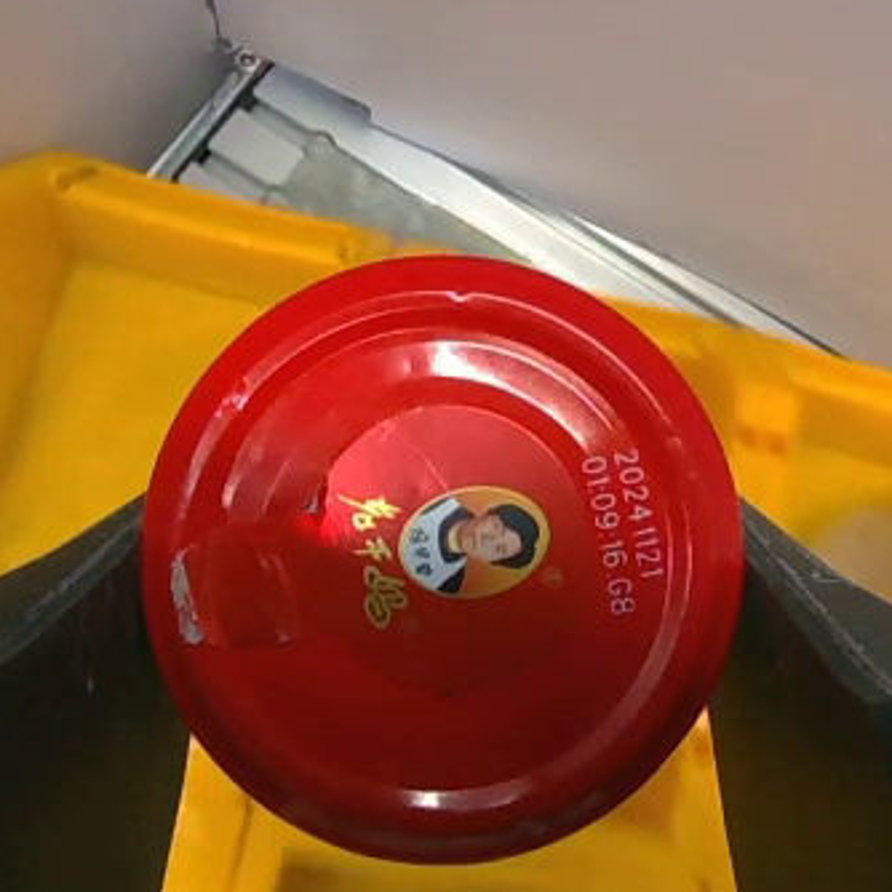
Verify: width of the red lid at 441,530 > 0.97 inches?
yep
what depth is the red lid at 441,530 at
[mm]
approx. 105 millimetres
